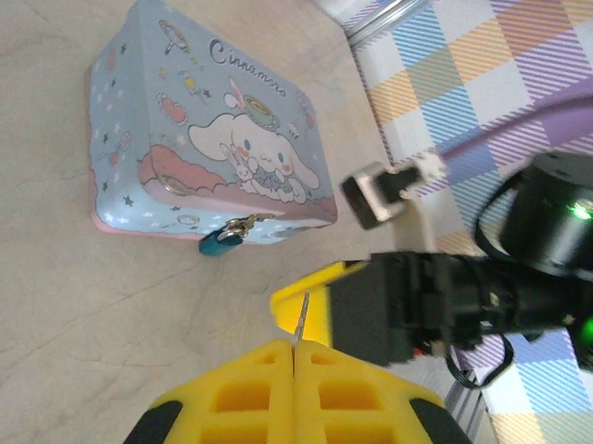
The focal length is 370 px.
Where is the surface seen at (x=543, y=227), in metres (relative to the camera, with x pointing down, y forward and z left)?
(0.002, 0.210, -0.147)

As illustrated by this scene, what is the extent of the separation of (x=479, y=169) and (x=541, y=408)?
0.446 metres

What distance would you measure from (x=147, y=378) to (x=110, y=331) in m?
0.037

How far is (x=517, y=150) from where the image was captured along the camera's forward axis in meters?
0.653

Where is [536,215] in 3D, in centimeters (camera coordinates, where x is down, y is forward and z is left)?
(-0.5, 21.1, -14.4)

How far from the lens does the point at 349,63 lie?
28.43 inches

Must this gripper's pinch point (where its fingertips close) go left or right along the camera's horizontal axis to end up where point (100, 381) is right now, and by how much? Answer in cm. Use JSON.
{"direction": "left", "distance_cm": 10.5}

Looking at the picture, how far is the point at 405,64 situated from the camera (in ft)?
2.502

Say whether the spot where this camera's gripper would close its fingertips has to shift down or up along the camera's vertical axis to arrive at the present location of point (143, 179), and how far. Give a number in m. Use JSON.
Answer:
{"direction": "up", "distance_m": 0.057}

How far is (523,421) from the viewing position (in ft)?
2.172

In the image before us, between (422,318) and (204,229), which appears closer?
(422,318)

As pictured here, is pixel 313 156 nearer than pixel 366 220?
No

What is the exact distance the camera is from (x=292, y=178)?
27.2 centimetres

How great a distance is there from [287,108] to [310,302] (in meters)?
0.169

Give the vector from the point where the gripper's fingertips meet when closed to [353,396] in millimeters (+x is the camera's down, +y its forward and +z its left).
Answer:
(0, -19, -12)

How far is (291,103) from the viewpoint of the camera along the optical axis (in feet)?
1.008

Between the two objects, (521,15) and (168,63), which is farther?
(521,15)

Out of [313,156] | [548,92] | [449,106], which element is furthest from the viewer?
[449,106]

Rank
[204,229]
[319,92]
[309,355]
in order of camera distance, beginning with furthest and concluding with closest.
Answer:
[319,92] → [204,229] → [309,355]

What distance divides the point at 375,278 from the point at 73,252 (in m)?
0.172

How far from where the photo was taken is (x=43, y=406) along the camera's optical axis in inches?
6.84

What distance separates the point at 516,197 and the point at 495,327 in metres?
0.086

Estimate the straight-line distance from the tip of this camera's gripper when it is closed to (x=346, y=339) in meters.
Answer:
0.113

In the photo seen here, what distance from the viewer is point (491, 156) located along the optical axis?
0.677 m

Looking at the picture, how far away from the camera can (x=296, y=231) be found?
0.309 m

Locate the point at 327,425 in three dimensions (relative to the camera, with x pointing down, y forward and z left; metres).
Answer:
(0.033, 0.058, -0.006)

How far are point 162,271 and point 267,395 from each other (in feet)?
0.637
